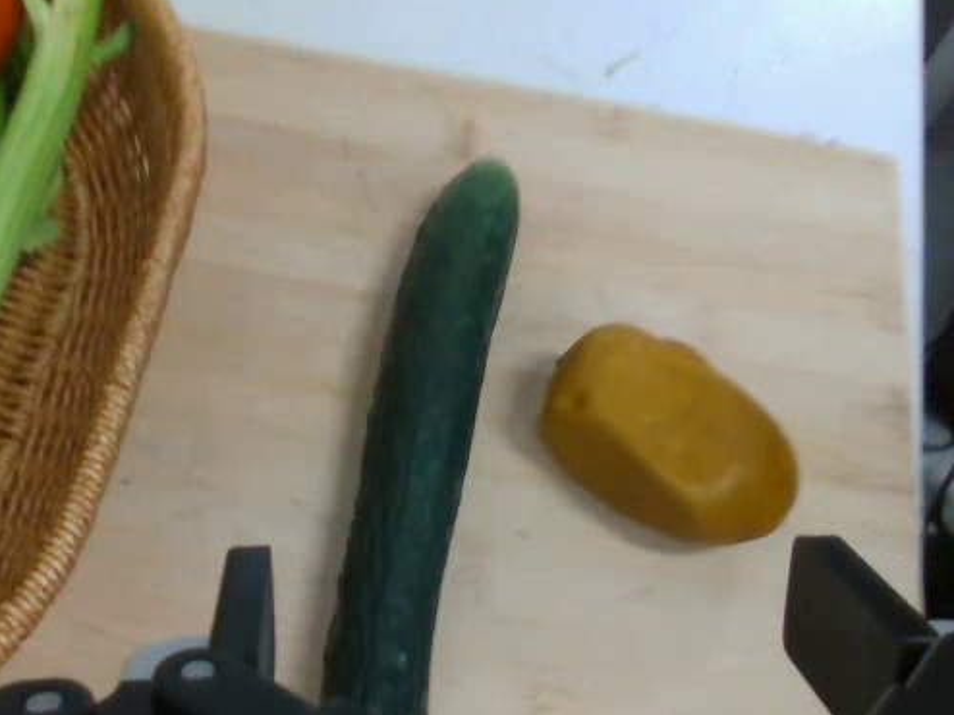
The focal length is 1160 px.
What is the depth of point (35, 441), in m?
0.41
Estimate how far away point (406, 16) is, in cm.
53.5
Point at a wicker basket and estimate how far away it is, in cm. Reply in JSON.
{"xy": [2, 511], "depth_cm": 40.0}
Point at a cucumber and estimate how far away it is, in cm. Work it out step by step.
Pixel: (423, 410)
Edge pixels: (367, 432), (467, 451)
Apparent size = √((467 − 367)² + (451 − 432)²) = 102 px
Physical size ≈ 3.6 cm
Distance from the camera = focal length × physical size / apparent size = 1160 × 3.6 / 102 = 40.9 cm
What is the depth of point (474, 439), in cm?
43.8
